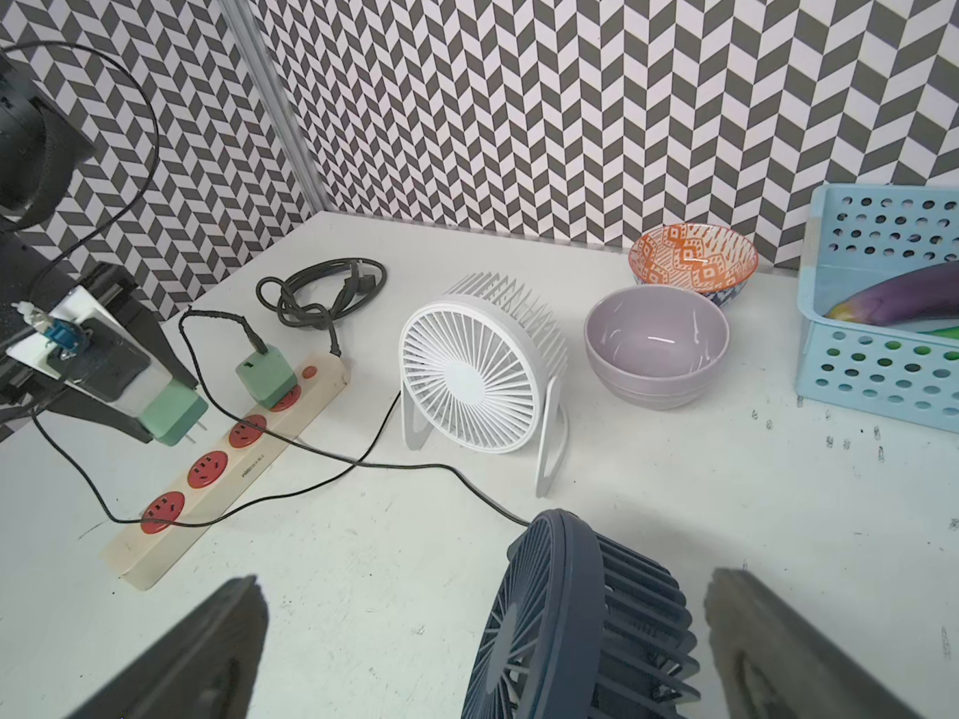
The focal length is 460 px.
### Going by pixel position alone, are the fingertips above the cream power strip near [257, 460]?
no

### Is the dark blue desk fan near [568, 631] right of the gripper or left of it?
right

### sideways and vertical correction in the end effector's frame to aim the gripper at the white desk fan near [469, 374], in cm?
1.0 centimeters right, then 9.3 centimeters down

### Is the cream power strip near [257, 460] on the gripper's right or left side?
left

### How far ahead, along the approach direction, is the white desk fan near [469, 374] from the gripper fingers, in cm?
22.4 centimeters

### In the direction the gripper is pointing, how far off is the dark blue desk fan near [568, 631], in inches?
1.6 inches

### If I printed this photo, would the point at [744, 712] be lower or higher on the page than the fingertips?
lower

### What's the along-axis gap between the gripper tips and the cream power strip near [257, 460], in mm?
267 millimeters

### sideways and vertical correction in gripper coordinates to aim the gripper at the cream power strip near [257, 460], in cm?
18.7 centimeters left, then 21.0 centimeters down

